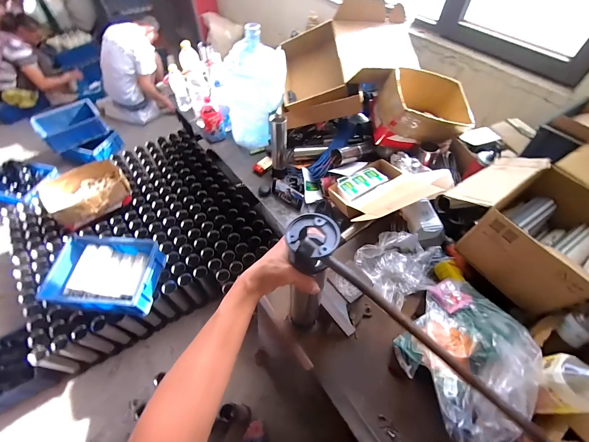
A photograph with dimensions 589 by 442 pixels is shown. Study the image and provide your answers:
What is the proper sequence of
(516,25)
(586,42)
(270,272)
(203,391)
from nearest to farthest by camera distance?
(203,391) → (270,272) → (586,42) → (516,25)

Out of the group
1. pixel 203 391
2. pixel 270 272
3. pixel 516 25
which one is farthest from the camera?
pixel 516 25

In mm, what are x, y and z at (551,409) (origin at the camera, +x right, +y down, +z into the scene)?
(521, 381, 567)

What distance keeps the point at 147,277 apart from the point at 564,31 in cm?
199.4

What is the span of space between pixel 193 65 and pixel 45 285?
4.627ft

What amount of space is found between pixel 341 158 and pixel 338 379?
0.814 m

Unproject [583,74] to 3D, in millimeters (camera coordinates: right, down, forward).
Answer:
(1095, -553, 1061)

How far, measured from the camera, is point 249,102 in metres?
1.368

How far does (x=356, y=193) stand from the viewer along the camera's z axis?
3.435 ft

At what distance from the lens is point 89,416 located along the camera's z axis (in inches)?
50.74

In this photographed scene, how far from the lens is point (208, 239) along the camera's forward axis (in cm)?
150.3

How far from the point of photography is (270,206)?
1244 mm

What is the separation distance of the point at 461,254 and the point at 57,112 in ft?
9.151

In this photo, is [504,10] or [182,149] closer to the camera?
[504,10]

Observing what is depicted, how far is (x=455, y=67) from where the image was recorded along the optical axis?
4.470ft

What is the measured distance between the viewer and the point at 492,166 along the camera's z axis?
2.877 feet

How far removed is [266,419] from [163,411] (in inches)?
45.05

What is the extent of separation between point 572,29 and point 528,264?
1.070 metres

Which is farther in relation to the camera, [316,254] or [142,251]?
[142,251]

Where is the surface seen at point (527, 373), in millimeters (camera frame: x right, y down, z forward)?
(463, 303, 556)

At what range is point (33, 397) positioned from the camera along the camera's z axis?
128.8 centimetres

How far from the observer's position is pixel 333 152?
121.7 centimetres

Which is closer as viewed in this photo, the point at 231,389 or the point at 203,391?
the point at 203,391
